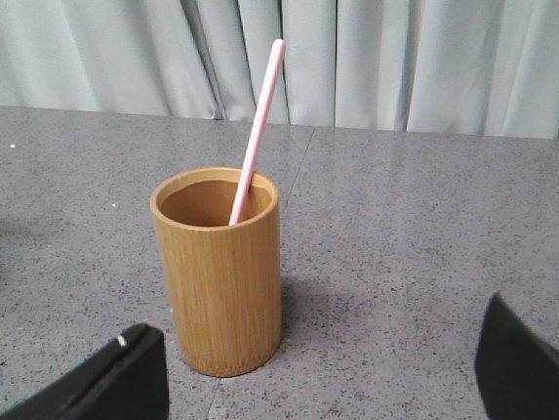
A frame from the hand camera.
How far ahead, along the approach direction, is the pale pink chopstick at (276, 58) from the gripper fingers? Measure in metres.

About 0.238 m.

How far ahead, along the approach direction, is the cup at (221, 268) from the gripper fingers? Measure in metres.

About 0.170 m.

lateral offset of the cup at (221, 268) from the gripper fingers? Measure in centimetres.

Just about 5.8 cm left.

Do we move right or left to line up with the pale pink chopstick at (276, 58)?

For the pale pink chopstick at (276, 58), it's left.

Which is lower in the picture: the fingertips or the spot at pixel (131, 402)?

The spot at pixel (131, 402) is lower in the picture.

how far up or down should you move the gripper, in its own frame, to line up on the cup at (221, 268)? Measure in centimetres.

It's 6.0 cm down in the gripper's frame.

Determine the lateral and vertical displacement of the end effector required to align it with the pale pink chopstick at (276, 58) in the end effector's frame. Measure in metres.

Move 0.026 m left and 0.061 m up.

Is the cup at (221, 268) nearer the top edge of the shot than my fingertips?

Yes.

